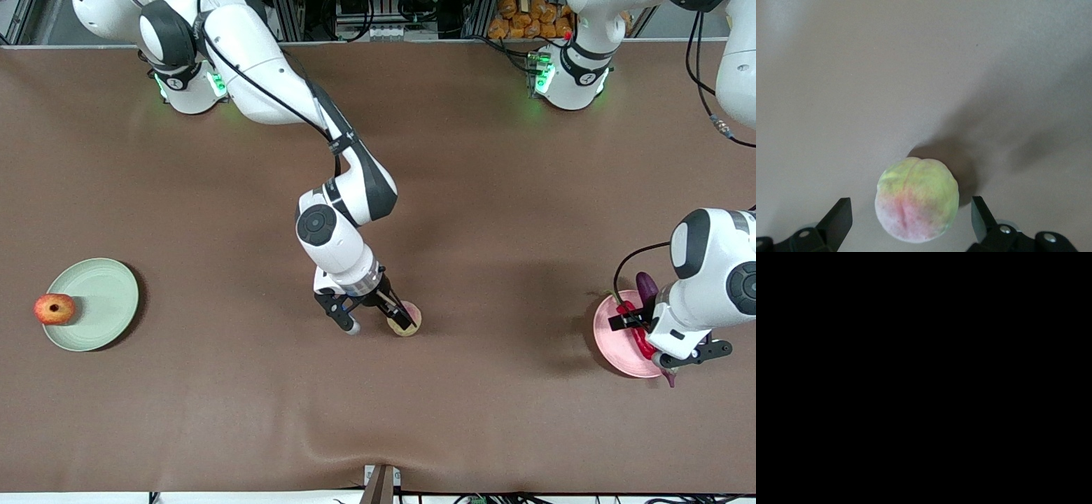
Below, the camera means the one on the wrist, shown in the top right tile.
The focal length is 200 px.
The displacement from the fingertips to the peach at column 917, row 199 in the end-effector frame is 0.4 centimeters to the right, 0.1 centimeters up and 0.1 centimeters back.
